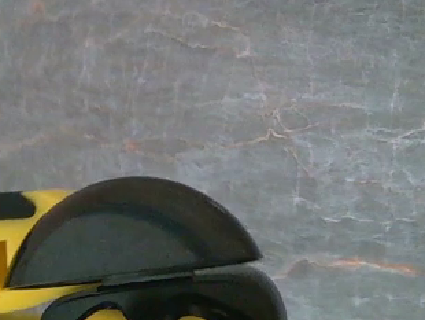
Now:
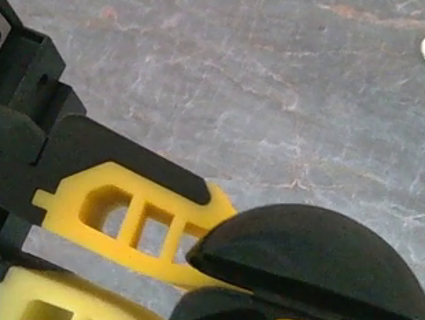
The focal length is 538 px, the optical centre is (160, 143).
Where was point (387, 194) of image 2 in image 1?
[368, 119]
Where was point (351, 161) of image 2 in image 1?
[322, 93]
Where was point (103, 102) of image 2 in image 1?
[57, 102]
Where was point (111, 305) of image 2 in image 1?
moved
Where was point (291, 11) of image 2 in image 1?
out of view
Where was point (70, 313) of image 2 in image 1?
moved
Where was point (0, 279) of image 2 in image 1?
moved
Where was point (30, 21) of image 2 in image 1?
out of view
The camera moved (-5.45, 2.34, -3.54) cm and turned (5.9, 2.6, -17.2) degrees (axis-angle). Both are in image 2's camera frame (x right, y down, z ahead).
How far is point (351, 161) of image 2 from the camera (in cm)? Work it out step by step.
In image 1: (322, 93)
Lens distortion: small
Without the rotation = (322, 93) rotated by (-5.9, -2.6, 17.2) degrees = (295, 194)
Shift in x = 295 - 351 = -56 px
Pixels from centre = 295 - 160 = 135 px
Depth = (focal length * move right - pixels from centre * move ahead) / shift = (538 * (-5.45) - 135 * (-3.54)) / (-56) = (-2932.1 - (-477.9)) / (-56) = -2454.2 / (-56) = 43.8 cm
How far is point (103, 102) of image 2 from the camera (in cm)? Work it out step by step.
In image 1: (57, 102)
Lens distortion: small
Without the rotation = (57, 102) rotated by (-5.9, -2.6, 17.2) degrees = (41, 124)
Shift in x = 41 - 103 = -62 px
Pixels from centre = 41 - 160 = -119 px
Depth = (focal length * move right - pixels from centre * move ahead) / shift = (538 * (-5.45) - (-119) * (-3.54)) / (-62) = (-2932.1 - 421.26) / (-62) = -3353.36 / (-62) = 54.1 cm
